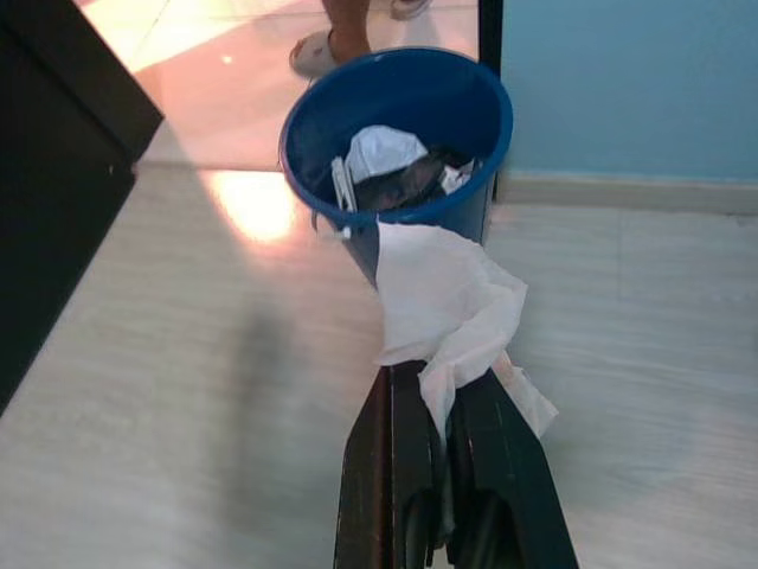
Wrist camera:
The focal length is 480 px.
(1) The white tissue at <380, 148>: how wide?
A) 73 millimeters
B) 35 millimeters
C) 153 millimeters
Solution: A
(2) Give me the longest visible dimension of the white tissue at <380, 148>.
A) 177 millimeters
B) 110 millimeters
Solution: B
